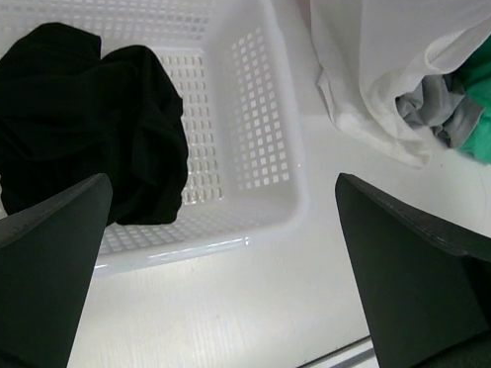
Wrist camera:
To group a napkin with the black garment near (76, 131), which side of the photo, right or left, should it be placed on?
left
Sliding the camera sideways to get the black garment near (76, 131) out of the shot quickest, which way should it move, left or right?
right
